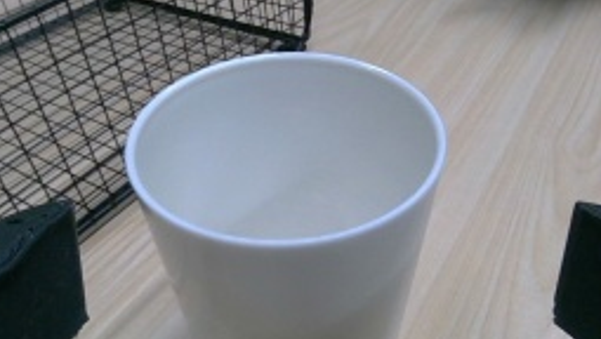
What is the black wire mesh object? A wire basket
What is the distance between the surface at x=573, y=57 and the cup @ x=288, y=246, measured point to point in cm? About 31.9cm
Report the point-to-point distance between the surface at x=236, y=104 and the surface at x=552, y=184. Use cm. About 17.4cm
i need the depth for the surface at x=573, y=57
Use cm. About 34.2cm
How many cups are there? One
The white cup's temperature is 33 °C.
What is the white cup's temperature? The white cup's temperature is 33 °C.
Need depth of the cup @ x=288, y=246 from the camera. Use cm. About 9.2cm
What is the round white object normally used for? Holding drinks
